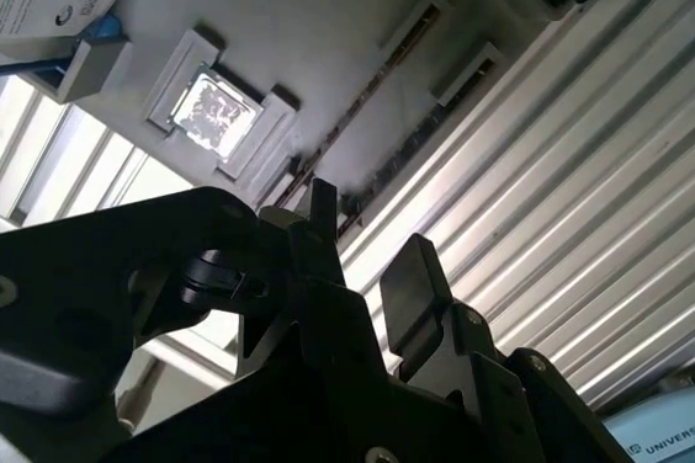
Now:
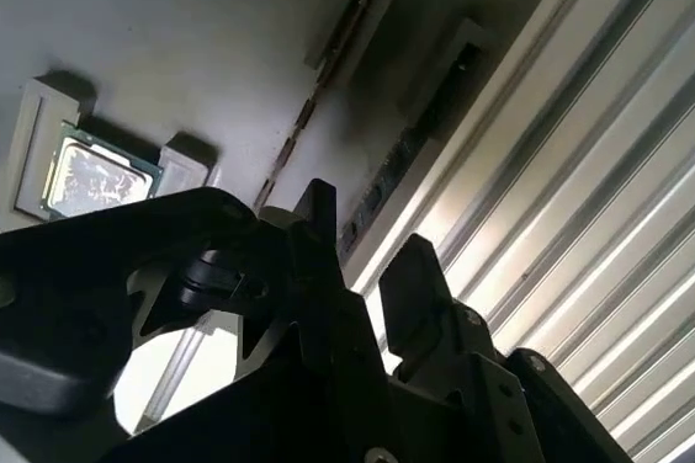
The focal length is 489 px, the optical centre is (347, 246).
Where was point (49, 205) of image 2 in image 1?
[175, 120]
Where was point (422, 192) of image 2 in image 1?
[435, 157]
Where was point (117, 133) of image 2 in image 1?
[235, 78]
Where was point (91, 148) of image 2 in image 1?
[218, 84]
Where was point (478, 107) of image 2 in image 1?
[484, 103]
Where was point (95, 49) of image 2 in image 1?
[234, 17]
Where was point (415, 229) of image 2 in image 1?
[426, 184]
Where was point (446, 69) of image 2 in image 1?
[472, 72]
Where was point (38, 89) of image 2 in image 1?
[193, 36]
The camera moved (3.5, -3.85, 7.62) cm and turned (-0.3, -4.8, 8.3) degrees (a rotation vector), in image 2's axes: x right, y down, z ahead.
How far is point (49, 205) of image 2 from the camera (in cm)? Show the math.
In image 1: (175, 120)
Lens distortion: small
Corrected for the turn = (175, 120) rotated by (0.3, 4.8, -8.3) degrees = (204, 143)
Disparity in x = 204 - 49 = 155 px
Pixels from centre = 204 - 347 = -143 px
Depth = (focal length × move right - pixels from centre × move ahead) / disparity = (489 × 3.5 - (-143) × 7.62) / 155 = (1711.5 - (-1089.66)) / 155 = 2801.16 / 155 = 18.1 cm
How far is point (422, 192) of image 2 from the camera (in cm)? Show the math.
In image 1: (435, 157)
Lens distortion: small
Corrected for the turn = (435, 157) rotated by (0.3, 4.8, -8.3) degrees = (464, 138)
Disparity in y = 138 - 192 = -54 px
Pixels from centre = 138 - 246 = -108 px
Depth = (focal length × move down - pixels from centre × move ahead) / disparity = (489 × (-3.85) - (-108) × 7.62) / (-54) = (-1882.65 - (-822.96)) / (-54) = -1059.69 / (-54) = 19.6 cm
